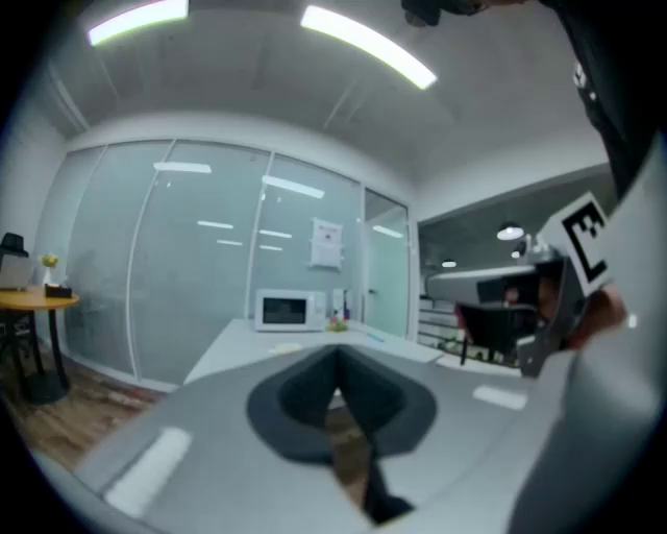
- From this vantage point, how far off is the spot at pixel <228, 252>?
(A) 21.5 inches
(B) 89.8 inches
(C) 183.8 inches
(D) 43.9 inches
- (D)
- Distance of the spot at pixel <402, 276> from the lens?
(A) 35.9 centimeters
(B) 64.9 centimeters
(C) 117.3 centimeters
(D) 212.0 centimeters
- (D)
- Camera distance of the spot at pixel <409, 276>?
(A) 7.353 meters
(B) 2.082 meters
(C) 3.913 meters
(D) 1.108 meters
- (B)
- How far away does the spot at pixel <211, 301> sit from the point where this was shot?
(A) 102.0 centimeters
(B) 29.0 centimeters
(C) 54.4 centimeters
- (A)
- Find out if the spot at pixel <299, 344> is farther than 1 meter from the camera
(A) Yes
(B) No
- (B)
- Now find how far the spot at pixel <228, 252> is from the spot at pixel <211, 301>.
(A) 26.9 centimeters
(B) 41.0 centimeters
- (B)
